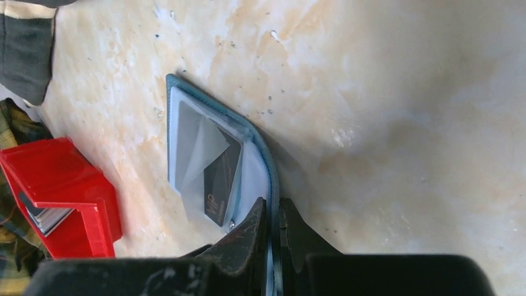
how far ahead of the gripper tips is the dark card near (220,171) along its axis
Approximately 1.7 inches.

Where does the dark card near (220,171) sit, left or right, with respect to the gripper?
Left.

